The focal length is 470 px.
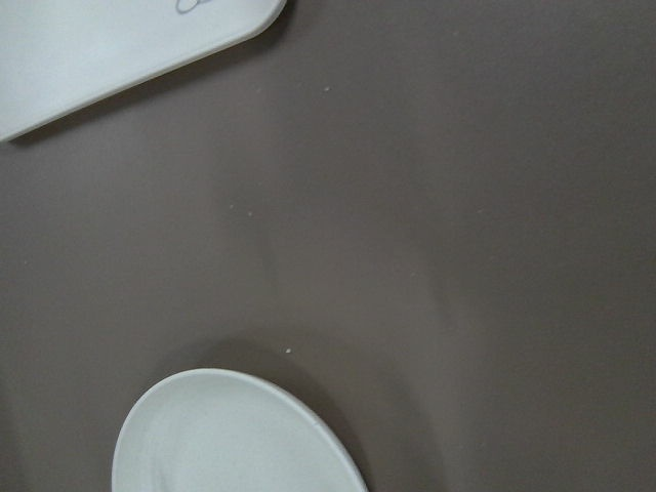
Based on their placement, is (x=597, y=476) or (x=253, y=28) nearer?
(x=597, y=476)

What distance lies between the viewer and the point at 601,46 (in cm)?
20.9

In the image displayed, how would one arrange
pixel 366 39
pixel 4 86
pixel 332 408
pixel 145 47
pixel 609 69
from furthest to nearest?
pixel 4 86 > pixel 145 47 > pixel 332 408 > pixel 366 39 > pixel 609 69

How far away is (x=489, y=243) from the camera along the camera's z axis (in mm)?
236

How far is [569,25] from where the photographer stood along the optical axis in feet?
0.70

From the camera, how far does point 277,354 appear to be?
292 millimetres

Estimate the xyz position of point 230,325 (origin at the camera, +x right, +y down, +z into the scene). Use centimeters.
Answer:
(-6.4, 5.2, 30.4)

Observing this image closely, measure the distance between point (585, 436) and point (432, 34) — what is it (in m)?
0.21

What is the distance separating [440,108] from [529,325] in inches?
4.58

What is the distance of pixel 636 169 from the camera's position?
20.7 cm

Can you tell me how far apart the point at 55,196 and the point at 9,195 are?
0.182 feet

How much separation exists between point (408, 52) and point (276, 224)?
0.394ft

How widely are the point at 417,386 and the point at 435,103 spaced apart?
15.0cm

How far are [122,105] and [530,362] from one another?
300 mm

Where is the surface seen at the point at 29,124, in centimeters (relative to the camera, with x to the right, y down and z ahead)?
(-22.4, -8.9, 35.2)

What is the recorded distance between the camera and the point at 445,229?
0.24 meters

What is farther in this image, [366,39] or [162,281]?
[162,281]

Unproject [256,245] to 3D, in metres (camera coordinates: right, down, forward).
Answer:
(-0.044, 0.001, 0.290)

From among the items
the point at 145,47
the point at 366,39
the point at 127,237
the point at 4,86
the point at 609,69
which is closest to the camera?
the point at 609,69

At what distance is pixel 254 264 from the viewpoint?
11.51 inches

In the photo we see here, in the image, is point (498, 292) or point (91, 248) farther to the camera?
point (91, 248)

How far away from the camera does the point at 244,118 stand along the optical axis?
0.29 m

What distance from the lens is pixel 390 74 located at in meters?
0.25
